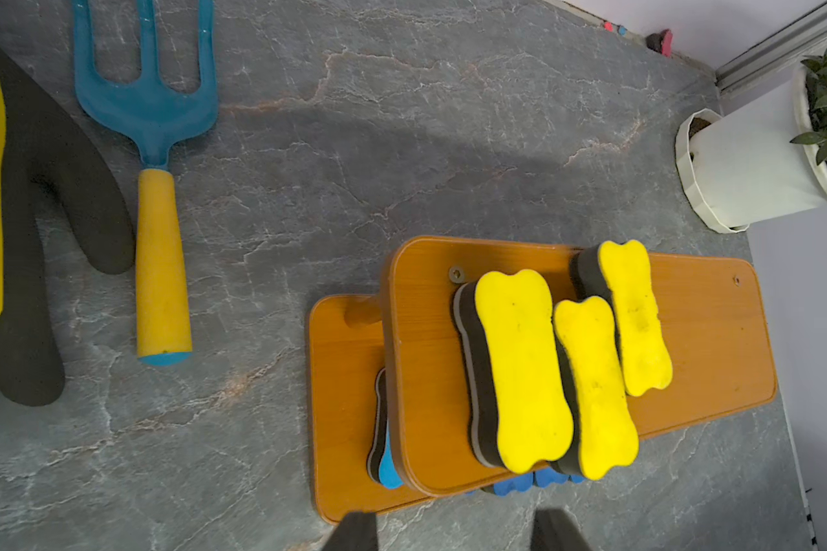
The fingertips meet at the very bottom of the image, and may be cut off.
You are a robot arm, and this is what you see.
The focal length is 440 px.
Q1. Is the blue hand rake at <152, 127> to your left, gripper-wise?
A1. Yes

Q2. Tell me whether the jaws would still fall short of the blue hand rake at <152, 127> once pushed 10 cm along their axis.
A2. Yes

Q3. Work out whether, in its camera frame, the gripper shifts up or down to point straight at the blue hand rake at <152, 127>.
A3. up

